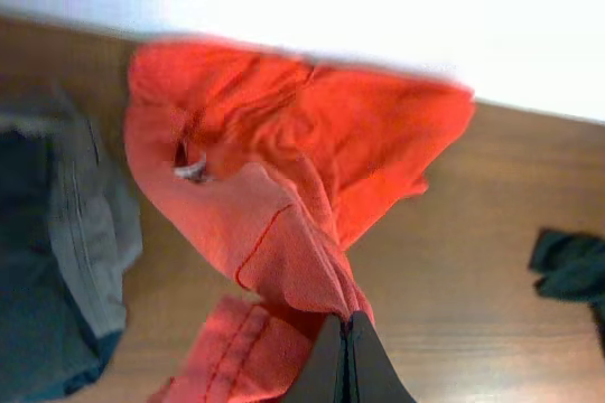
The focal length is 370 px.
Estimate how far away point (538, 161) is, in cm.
66.3
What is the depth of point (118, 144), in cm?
43.4
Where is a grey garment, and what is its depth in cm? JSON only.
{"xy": [94, 222], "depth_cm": 34.4}
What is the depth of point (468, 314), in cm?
54.4
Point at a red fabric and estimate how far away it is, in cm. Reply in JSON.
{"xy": [318, 136], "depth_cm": 51.6}
